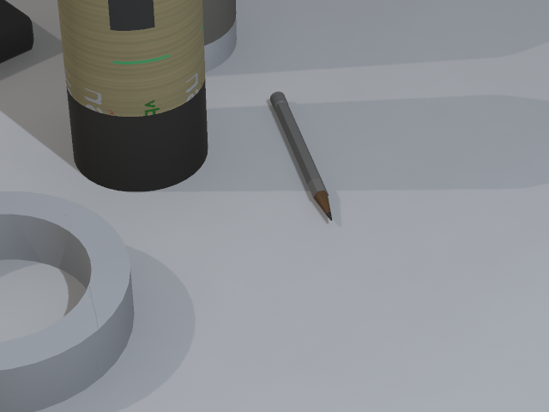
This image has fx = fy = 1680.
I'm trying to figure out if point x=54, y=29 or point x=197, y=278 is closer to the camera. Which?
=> point x=197, y=278
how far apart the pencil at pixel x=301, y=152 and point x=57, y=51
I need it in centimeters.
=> about 14.9 cm
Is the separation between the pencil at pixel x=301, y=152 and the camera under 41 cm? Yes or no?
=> no
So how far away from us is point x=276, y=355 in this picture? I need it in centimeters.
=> about 64.6 cm
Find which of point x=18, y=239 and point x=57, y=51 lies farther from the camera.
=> point x=57, y=51
